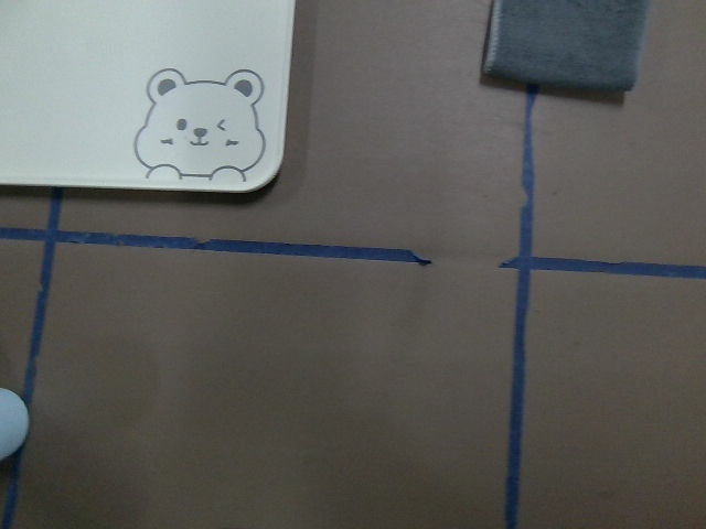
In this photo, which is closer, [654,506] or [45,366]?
[654,506]

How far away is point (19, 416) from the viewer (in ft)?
1.33

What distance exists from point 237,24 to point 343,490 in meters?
0.40

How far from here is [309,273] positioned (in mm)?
416

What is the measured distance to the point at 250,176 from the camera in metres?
0.43

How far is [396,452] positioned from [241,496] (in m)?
0.13

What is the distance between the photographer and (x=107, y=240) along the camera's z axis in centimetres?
43.0

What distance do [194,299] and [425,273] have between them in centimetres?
19.0

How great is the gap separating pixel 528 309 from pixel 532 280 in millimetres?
23

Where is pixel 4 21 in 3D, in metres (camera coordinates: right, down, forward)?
(-0.318, -0.220, 0.461)

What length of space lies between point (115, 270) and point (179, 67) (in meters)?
0.18

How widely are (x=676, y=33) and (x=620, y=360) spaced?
0.27 metres

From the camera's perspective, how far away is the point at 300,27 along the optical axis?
0.44 metres

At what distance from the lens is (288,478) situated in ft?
1.31

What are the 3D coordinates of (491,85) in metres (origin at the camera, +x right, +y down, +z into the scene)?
(0.114, -0.148, 0.424)

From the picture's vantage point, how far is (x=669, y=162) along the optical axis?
1.338 feet

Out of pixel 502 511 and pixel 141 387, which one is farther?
pixel 141 387

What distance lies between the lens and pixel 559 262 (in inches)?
15.92

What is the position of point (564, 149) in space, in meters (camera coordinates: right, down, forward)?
(0.170, -0.092, 0.414)

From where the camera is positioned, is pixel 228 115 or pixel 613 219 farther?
pixel 228 115

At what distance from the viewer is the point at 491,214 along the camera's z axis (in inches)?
16.23
